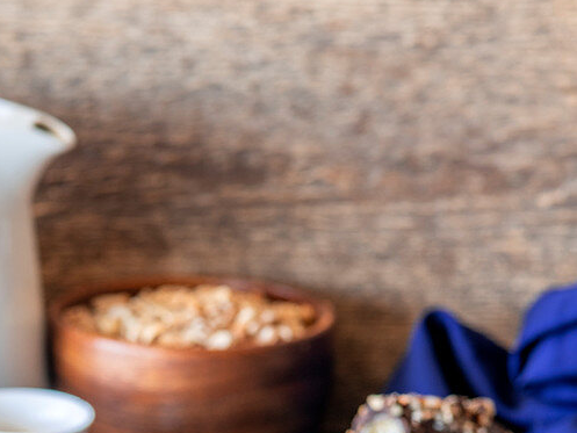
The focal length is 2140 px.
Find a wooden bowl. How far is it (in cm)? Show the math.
Position in the image: (195, 399)
Opposite edges: (59, 387), (323, 403)
Size in the image = √((323 - 59)² + (403 - 387)²) = 264 px
True size ≈ 13.3 cm
Distance from the camera = focal length × true size / size in the image = 2140 × 13.3 / 264 = 107.8 cm
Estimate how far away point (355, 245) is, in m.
1.184
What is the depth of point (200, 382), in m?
1.054
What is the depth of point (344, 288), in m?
1.196
